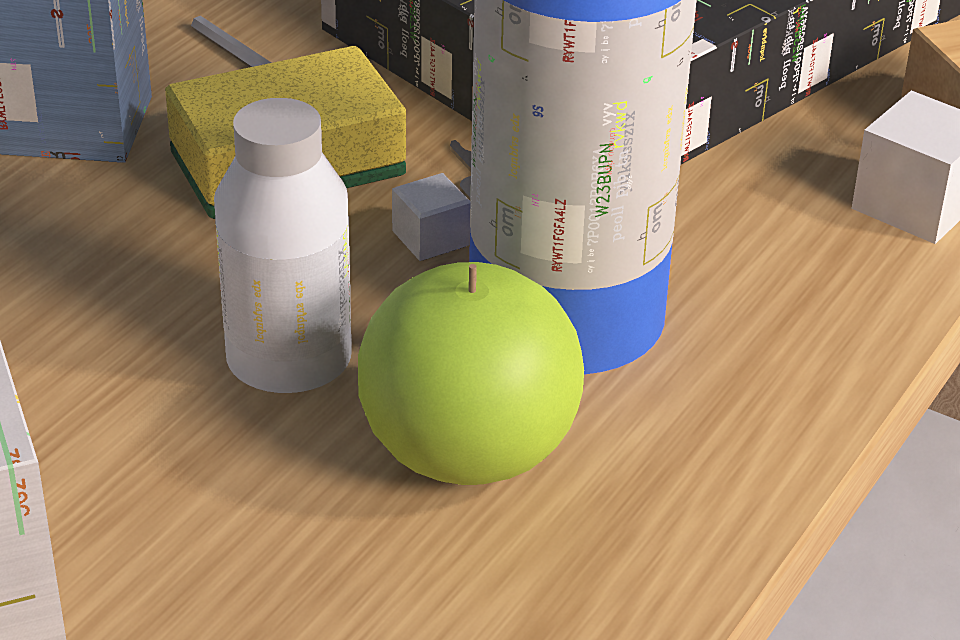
In this image, the depth of the block at (431, 216) is roughly 78.9cm.
The camera sees the bottle at (283, 251) at a depth of 69.8cm.
The vector from the bottle at (283, 251) to the block at (431, 216) has a length of 10.6cm.
The actual distance between point (4, 607) and the cube at (912, 168) is close to 40.1cm.
